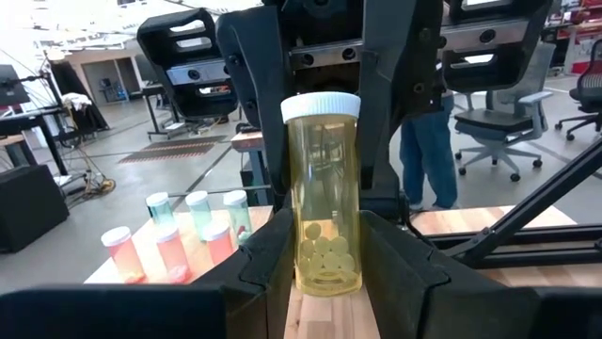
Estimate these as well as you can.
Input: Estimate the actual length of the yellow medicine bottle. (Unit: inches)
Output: 2.6 inches
